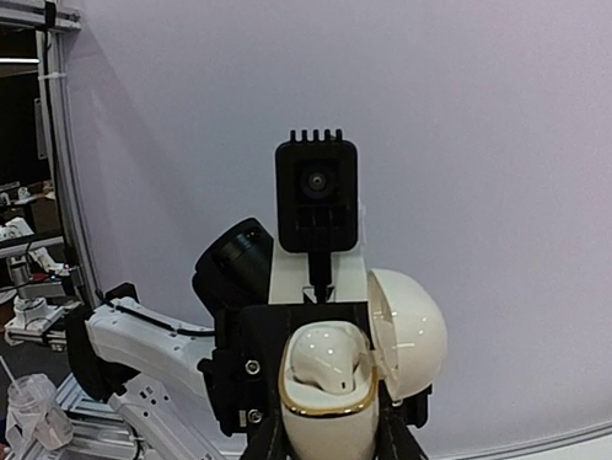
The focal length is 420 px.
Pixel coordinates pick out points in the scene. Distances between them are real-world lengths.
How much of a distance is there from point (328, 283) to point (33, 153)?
68.0 cm

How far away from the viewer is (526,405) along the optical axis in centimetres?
62.3

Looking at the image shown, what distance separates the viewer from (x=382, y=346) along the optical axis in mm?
88

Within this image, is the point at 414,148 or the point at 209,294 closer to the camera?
the point at 209,294

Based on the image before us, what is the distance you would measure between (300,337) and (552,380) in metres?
0.710

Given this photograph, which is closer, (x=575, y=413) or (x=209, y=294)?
(x=209, y=294)

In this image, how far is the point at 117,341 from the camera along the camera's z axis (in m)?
0.376

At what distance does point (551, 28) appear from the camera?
0.438m

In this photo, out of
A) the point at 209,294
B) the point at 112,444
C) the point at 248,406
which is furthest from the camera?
the point at 112,444

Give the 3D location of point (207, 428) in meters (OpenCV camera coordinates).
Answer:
(-0.178, 0.352, 0.676)

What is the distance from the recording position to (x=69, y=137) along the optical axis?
1.725 ft

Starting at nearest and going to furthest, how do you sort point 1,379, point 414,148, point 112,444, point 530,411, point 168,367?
1. point 168,367
2. point 414,148
3. point 530,411
4. point 112,444
5. point 1,379

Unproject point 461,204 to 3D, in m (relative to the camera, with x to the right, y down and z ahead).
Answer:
(0.203, -0.032, 0.522)

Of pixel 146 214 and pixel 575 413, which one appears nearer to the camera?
pixel 146 214

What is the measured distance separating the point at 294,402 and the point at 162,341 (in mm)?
305

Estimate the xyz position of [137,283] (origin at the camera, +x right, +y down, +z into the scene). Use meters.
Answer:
(-0.254, 0.081, 0.593)

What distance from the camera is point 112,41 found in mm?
487

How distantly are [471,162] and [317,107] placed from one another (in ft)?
0.681

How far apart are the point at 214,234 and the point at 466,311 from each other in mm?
373

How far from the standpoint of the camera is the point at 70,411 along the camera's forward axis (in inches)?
30.39

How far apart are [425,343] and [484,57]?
19.29 inches

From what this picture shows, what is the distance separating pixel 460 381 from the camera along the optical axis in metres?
0.610

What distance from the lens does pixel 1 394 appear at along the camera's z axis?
1.977 m
